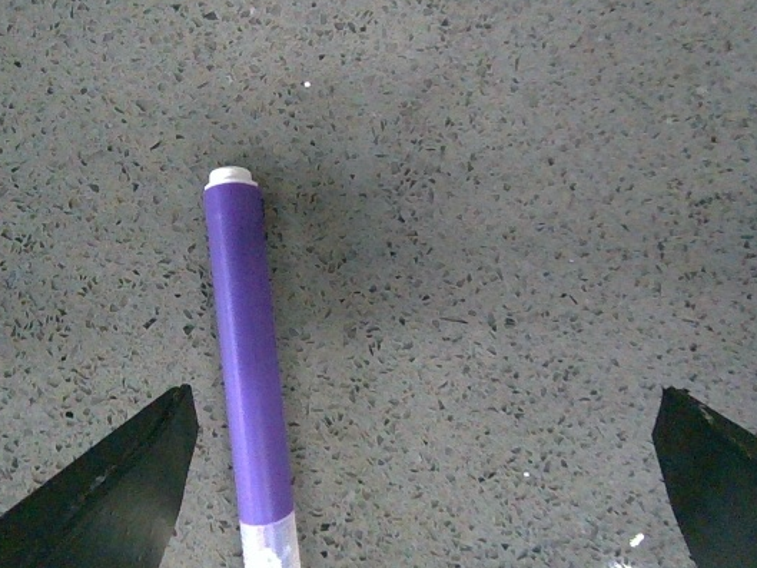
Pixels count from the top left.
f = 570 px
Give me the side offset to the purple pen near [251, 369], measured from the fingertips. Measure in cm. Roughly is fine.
Left by 4 cm.
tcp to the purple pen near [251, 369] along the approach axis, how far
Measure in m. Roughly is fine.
Roughly 0.04 m.
